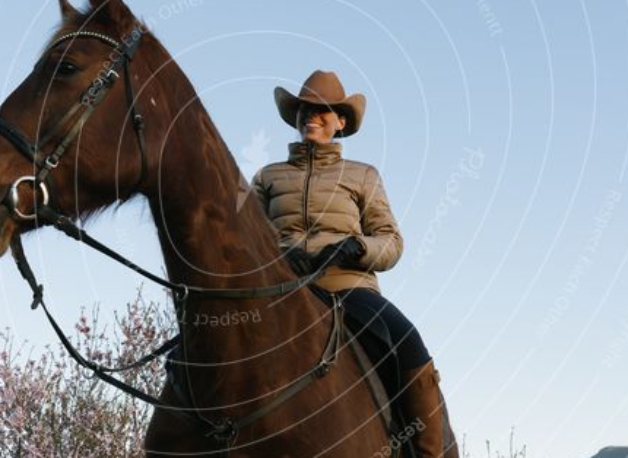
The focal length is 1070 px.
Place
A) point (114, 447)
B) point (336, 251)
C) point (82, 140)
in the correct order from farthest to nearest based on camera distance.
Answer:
point (114, 447) → point (336, 251) → point (82, 140)

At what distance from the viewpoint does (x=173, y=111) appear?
6.03m

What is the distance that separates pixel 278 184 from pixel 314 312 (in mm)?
1259

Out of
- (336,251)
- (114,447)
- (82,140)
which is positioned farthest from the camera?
(114,447)

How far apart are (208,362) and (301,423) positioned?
648mm

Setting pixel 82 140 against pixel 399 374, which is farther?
pixel 399 374

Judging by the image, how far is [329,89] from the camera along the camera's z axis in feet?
26.4

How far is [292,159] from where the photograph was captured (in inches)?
302

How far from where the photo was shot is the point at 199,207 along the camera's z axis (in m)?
5.92

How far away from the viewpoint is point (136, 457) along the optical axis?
12540mm

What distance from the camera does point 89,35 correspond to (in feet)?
19.7

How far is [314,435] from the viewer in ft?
20.1

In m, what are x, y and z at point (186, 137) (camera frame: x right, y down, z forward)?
(-0.72, -0.51, 5.96)

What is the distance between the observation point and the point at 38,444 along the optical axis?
1262cm

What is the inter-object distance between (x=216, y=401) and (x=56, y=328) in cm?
99

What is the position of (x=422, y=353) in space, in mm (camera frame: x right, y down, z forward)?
(732, 843, 7275)

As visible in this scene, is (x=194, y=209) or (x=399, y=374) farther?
(x=399, y=374)

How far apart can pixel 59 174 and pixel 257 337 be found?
4.80ft

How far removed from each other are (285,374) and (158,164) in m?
1.43

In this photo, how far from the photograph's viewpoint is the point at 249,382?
604 cm

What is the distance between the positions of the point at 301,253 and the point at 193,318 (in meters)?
1.40

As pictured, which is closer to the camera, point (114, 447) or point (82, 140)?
point (82, 140)

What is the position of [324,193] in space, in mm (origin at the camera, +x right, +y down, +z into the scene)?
(74, -248, 7401)
